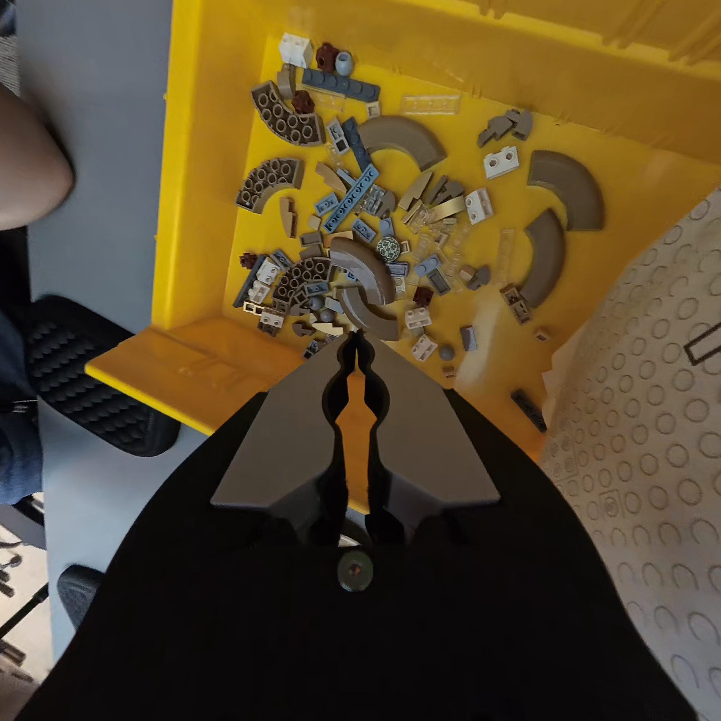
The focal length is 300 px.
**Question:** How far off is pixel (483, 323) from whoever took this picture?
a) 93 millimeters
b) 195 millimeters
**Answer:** b

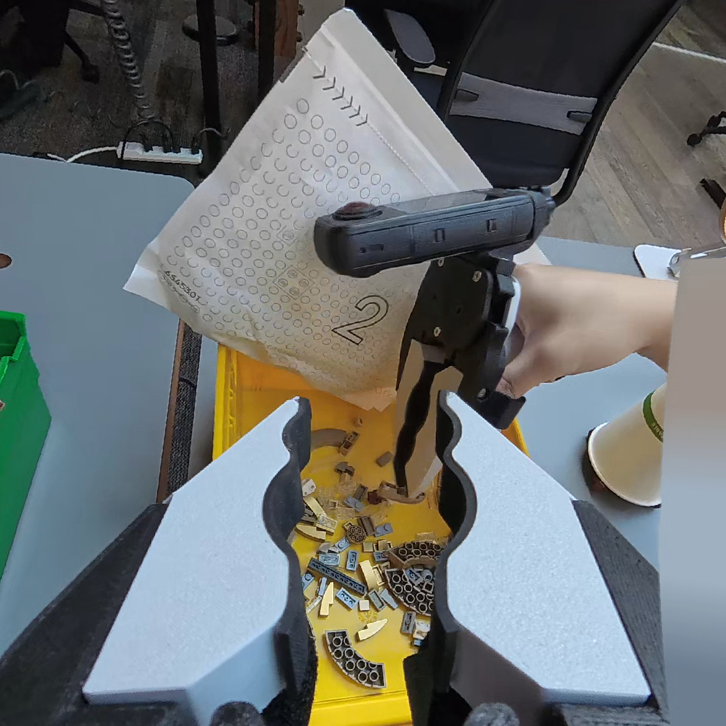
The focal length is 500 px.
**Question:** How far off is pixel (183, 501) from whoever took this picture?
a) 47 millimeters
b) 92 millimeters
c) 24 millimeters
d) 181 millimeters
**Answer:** b

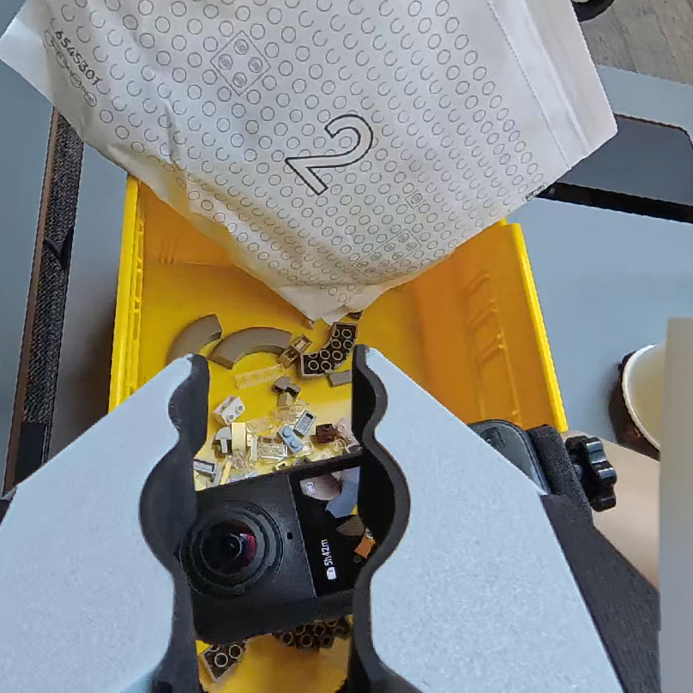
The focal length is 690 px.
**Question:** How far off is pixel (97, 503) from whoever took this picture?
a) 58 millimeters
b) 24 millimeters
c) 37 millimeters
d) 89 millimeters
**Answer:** d

